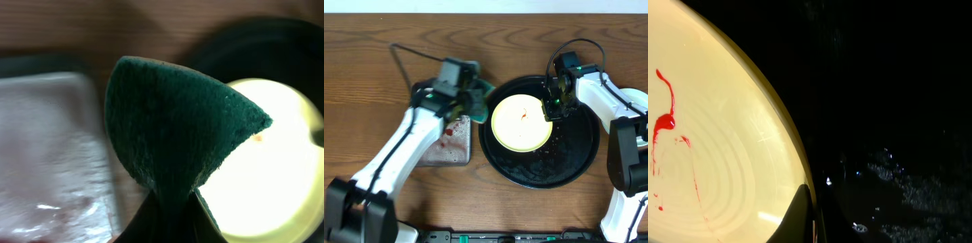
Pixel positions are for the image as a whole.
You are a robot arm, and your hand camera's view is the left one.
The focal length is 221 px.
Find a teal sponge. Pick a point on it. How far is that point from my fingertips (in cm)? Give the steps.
Where the fingertips would meet: at (169, 200), depth ≈ 9.5 cm
Teal sponge: at (170, 129), depth ≈ 8.1 cm
Ahead = object depth - fingertip depth = 8.1 - 9.5 = -1.4 cm
Right of the fingertips ≈ 0.0 cm
Down from the fingertips ≈ -3.1 cm
Distance = sqrt(ahead^2 + right^2 + down^2) = sqrt((-1.4)^2 + 0.0^2 + (-3.1)^2) = 3.4 cm
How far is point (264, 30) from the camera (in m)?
0.257
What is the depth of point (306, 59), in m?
0.283
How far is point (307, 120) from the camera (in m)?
0.266
